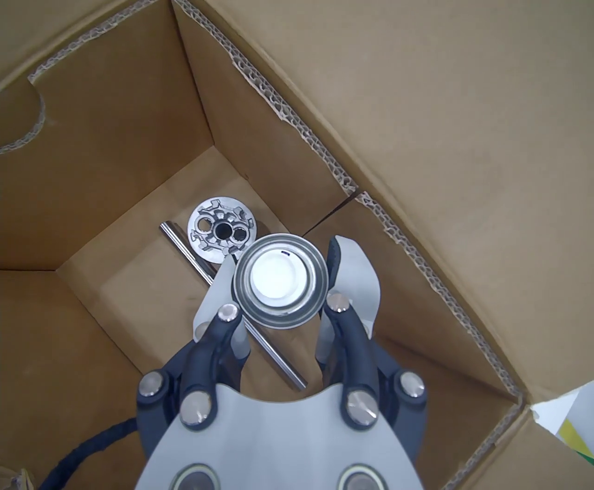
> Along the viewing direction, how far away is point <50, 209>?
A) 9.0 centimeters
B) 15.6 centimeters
B
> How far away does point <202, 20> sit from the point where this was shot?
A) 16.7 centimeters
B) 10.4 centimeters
B
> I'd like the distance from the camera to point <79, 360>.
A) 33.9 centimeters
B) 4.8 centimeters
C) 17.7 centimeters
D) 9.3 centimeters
C
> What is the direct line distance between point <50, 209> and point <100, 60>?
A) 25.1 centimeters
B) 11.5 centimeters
B
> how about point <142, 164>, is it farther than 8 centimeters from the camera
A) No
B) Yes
B
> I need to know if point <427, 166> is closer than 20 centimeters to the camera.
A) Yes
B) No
A
